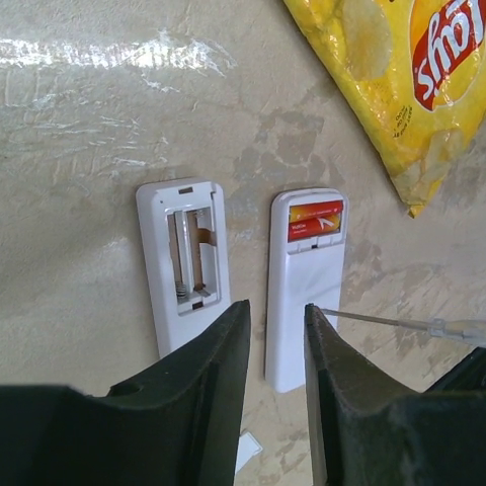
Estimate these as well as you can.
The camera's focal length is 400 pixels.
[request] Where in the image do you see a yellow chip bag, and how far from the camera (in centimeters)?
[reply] (413, 81), 25.6 cm
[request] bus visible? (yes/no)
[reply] No
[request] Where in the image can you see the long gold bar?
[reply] Not in this picture
